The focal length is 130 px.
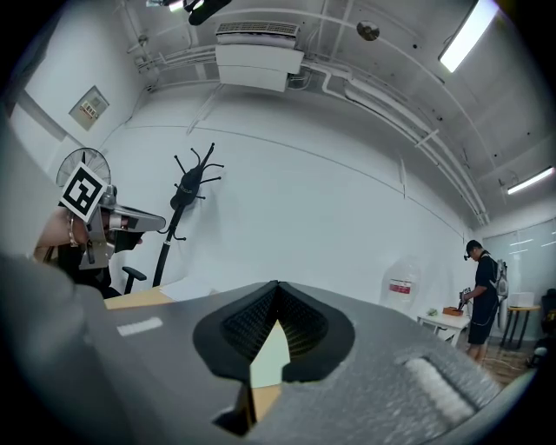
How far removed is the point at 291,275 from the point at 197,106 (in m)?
2.186

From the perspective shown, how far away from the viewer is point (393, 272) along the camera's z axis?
0.874 metres

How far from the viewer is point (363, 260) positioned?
3.159ft

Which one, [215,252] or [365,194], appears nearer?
[215,252]

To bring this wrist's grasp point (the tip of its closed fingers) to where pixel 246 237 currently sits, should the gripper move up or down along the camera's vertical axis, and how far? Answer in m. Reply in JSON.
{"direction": "down", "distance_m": 0.088}

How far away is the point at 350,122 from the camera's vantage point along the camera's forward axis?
55.09 inches

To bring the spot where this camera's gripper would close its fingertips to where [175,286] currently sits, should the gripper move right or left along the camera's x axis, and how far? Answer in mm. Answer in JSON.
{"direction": "left", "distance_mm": 588}

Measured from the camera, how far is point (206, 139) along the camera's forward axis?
1.111m

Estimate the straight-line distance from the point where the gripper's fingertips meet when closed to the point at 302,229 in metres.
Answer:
0.894

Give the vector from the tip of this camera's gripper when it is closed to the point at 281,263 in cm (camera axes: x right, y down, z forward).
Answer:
(3.1, 27.1, 80.1)

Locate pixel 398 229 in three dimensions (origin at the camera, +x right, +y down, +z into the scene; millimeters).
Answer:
(1217, 118, 1063)

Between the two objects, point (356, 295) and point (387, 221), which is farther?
point (387, 221)

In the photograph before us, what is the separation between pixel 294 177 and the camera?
108.3cm

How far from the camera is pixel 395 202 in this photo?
3.733ft

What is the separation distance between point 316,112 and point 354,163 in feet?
2.827

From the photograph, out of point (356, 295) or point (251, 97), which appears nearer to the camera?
point (356, 295)

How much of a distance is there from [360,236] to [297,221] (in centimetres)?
56.4

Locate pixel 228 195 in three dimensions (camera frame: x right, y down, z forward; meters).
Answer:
(-0.392, -0.183, 0.996)

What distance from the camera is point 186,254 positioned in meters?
0.855

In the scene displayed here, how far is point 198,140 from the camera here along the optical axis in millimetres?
1101

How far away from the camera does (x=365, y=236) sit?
39.85 inches

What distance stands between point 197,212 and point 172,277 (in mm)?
550

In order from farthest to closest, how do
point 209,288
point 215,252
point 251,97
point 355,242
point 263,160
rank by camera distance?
point 251,97
point 263,160
point 355,242
point 215,252
point 209,288

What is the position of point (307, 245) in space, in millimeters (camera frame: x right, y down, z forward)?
(213, 203, 954)

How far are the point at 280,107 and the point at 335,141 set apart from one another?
80.6cm

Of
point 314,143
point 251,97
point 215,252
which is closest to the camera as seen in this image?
point 215,252

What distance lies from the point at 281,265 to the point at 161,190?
4.034ft
